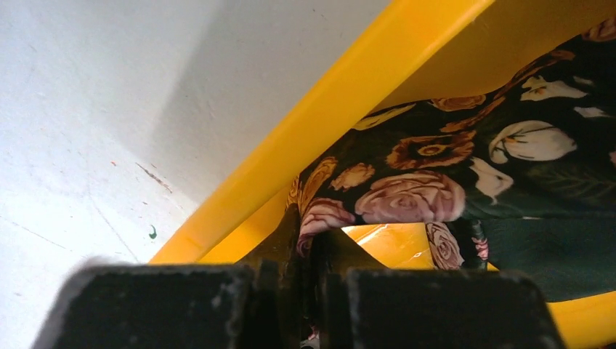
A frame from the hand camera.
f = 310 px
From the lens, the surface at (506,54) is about 0.106m away.
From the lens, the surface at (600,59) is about 0.081m away.
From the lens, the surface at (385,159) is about 0.093m away.
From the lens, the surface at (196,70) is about 0.135m away.
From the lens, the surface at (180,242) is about 0.097m away.
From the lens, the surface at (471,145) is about 0.085m away.
